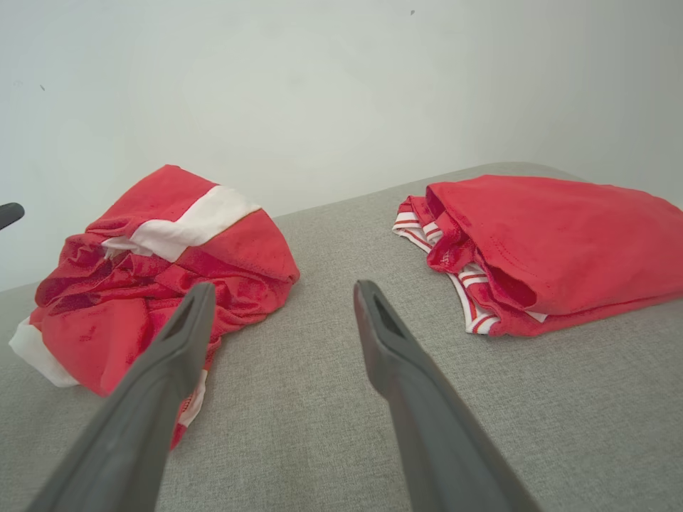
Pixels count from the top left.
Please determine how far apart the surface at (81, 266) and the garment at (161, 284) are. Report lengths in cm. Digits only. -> 6.3
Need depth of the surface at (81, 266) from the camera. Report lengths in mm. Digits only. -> 238
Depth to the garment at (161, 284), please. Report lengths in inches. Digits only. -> 9.7
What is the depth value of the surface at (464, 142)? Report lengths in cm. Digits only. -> 64.1
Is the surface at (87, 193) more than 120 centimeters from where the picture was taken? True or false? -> false
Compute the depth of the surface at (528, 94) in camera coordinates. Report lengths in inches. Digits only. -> 24.5
